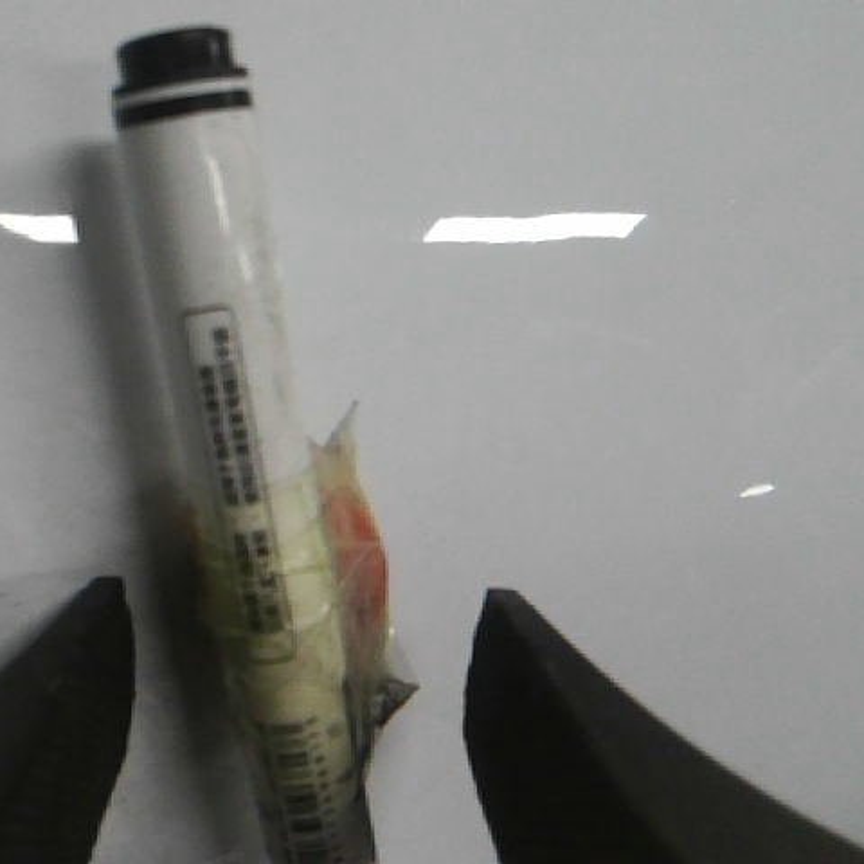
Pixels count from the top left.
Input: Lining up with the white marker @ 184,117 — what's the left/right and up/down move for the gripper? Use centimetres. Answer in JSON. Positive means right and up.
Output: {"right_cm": -1, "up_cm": 7}
